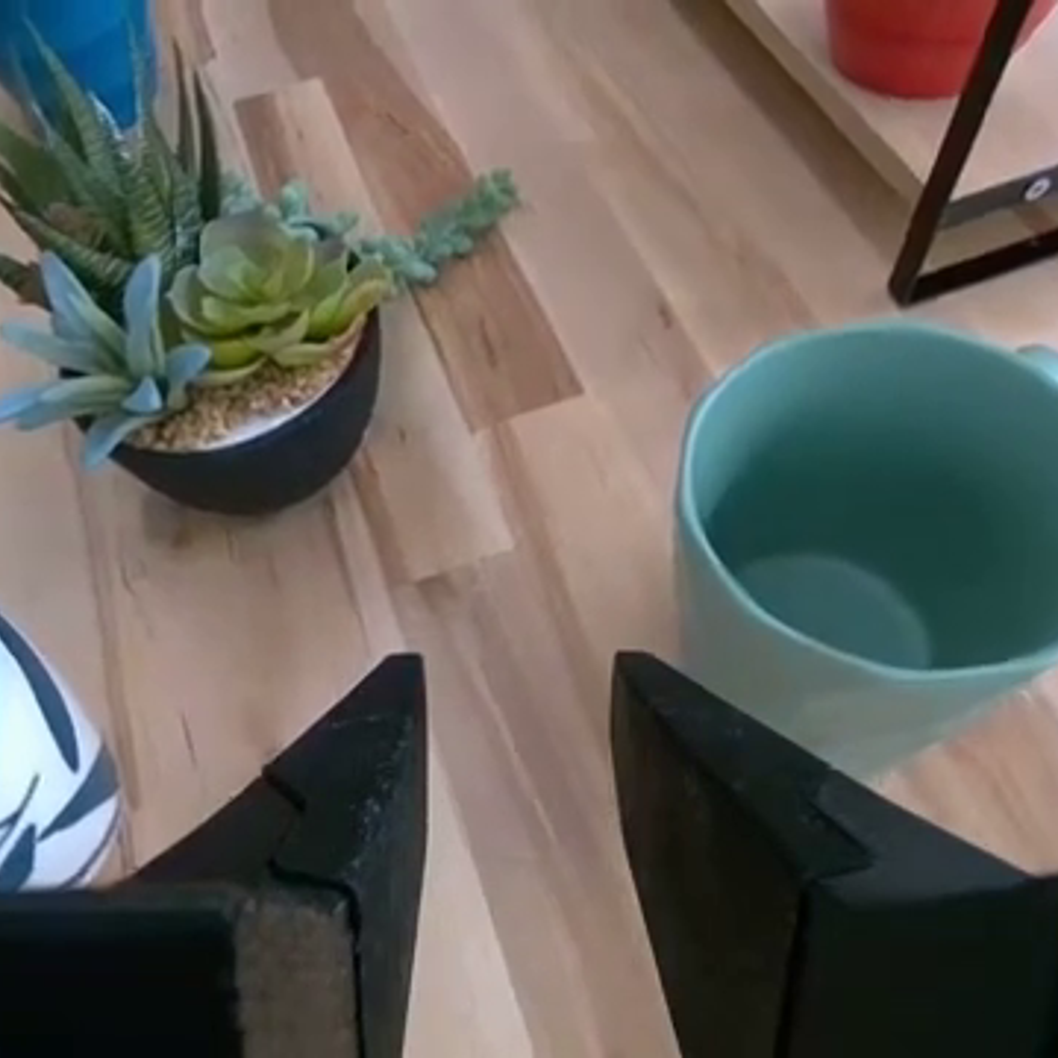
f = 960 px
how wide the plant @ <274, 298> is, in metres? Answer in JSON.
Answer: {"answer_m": 0.061}
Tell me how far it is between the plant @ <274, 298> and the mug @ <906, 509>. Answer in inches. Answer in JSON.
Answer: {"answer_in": 7.2}
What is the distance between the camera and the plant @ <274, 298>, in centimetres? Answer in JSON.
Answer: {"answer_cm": 27.3}
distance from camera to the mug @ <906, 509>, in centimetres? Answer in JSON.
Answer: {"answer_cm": 25.1}
